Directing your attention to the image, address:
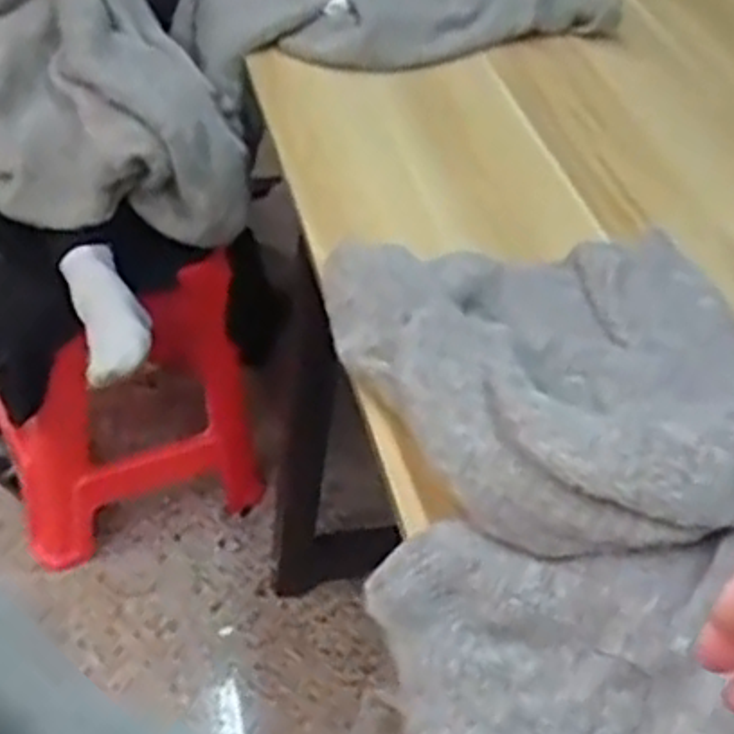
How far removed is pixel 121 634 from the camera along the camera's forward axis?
1443 millimetres

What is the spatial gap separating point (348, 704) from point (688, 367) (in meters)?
0.761

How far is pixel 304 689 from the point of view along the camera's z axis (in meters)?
1.446

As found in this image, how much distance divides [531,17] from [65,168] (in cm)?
59.3

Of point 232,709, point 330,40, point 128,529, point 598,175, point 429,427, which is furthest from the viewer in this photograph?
point 128,529

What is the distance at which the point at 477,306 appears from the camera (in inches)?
37.35

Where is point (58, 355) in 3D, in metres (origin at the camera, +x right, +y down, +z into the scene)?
(-0.399, -0.015, 1.352)

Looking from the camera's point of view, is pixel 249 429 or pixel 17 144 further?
pixel 249 429

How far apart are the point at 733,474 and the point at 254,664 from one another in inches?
37.28

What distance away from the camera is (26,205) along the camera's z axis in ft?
4.103

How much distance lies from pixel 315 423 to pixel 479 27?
0.579 m

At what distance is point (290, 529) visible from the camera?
5.043ft

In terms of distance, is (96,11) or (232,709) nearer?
(96,11)

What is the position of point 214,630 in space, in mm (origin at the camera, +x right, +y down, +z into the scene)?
(-217, 375, 1502)

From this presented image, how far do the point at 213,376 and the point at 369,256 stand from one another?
56.7cm

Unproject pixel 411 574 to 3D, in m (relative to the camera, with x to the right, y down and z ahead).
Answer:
(0.031, 0.146, 0.744)

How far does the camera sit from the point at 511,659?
2.295 feet

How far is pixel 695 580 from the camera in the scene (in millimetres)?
689

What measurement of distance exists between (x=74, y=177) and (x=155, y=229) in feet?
0.380

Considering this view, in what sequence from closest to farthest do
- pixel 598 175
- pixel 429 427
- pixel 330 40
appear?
pixel 429 427, pixel 598 175, pixel 330 40

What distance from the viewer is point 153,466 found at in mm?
1500

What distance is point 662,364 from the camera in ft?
2.930

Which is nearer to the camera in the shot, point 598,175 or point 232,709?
point 598,175
